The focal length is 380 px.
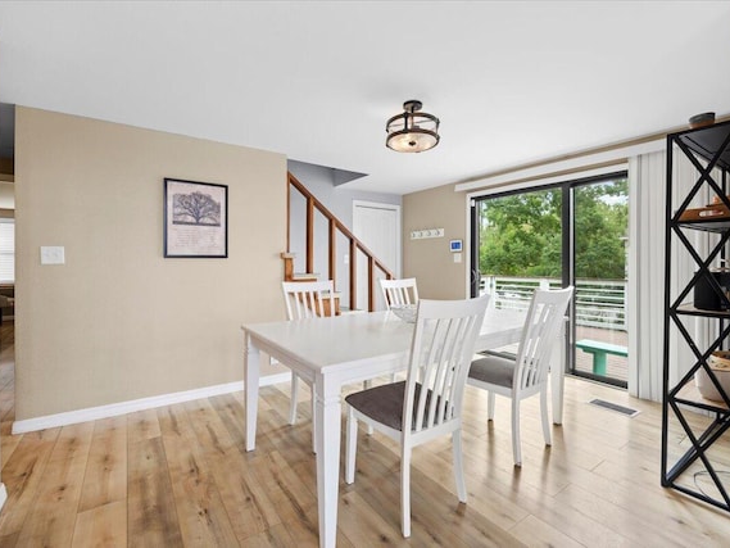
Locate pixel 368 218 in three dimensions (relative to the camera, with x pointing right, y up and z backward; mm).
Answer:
(58, 773, -5293)

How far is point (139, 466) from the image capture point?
6.93ft

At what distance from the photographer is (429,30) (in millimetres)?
1682

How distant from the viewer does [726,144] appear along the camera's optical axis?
164 centimetres

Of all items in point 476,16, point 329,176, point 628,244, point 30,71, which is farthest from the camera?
point 329,176

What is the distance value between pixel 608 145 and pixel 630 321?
59.0 inches

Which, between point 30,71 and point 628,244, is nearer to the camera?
point 30,71

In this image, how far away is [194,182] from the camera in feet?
10.2

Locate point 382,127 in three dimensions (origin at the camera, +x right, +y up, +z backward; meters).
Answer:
(0.14, 1.11, -2.86)

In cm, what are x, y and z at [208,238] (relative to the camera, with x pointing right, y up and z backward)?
(-130, 30, -318)

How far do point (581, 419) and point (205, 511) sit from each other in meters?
2.44

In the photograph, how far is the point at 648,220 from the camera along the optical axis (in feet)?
9.82

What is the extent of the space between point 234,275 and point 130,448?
147 centimetres

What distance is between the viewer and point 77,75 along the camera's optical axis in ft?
6.91

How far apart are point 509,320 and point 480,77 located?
4.91 feet

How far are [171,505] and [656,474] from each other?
2.43 m

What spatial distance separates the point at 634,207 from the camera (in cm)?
306

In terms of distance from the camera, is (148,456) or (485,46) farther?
(148,456)

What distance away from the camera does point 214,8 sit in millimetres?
1566

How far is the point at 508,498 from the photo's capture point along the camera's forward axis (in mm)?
1773

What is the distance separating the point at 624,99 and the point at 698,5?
87 centimetres

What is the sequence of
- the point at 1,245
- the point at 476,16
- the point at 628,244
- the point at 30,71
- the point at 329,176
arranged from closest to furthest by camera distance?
the point at 476,16 < the point at 30,71 < the point at 628,244 < the point at 329,176 < the point at 1,245

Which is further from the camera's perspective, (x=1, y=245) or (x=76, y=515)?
(x=1, y=245)
